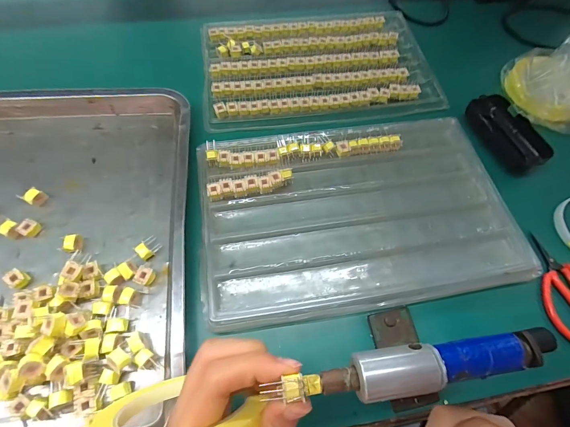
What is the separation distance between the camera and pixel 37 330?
0.25 m

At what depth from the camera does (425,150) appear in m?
0.37

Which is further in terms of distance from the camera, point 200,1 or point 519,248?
point 200,1

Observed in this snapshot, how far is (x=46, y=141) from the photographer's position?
363mm

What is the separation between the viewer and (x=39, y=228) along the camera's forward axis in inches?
12.37

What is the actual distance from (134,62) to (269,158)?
443 millimetres

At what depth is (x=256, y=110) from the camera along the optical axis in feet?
1.27

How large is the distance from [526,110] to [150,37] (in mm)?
639

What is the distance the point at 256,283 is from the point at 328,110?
9.65 inches

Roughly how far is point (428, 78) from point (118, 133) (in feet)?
1.40

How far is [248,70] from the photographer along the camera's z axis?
415 millimetres

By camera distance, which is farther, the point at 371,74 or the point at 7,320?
the point at 371,74

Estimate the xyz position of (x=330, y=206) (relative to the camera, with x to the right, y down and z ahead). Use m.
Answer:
(0.050, -0.008, 0.329)

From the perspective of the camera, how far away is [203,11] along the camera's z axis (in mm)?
568

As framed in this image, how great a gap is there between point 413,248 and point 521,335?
0.459ft

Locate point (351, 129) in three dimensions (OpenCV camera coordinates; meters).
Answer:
(0.081, -0.103, 0.371)

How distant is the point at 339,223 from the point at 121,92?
0.31 metres

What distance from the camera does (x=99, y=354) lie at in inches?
10.07

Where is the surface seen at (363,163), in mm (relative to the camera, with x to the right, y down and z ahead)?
(94, -60, 358)

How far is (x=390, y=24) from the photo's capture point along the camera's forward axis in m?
0.49

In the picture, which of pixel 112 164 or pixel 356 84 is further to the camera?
pixel 356 84

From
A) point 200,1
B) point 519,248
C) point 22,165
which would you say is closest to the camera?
point 519,248

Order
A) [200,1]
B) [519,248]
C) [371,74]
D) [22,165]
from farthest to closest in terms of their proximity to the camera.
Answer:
[200,1], [371,74], [22,165], [519,248]
